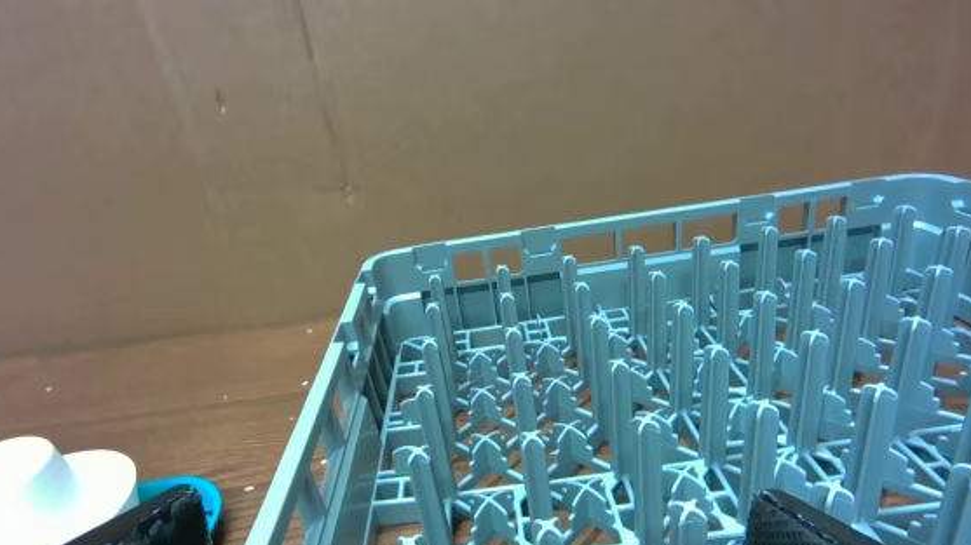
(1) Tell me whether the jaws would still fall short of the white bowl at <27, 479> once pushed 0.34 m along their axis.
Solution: Nope
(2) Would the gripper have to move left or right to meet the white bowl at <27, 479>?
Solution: left
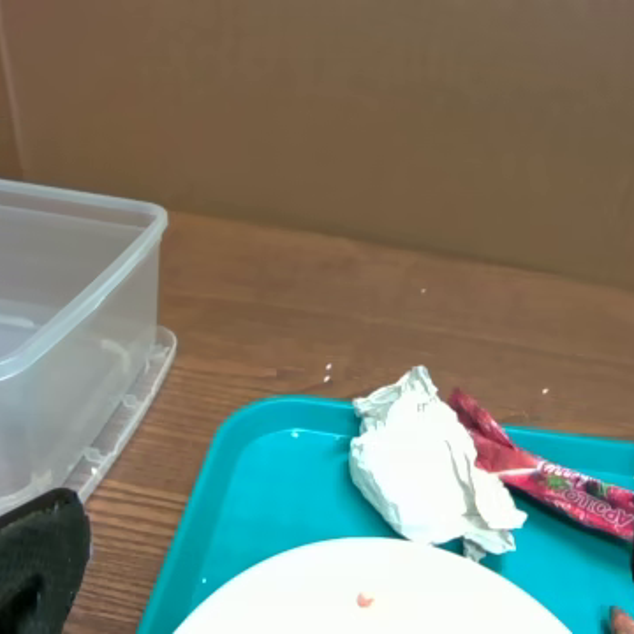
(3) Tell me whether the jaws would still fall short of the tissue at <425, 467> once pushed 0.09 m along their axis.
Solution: Yep
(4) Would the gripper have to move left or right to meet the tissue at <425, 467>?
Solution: right
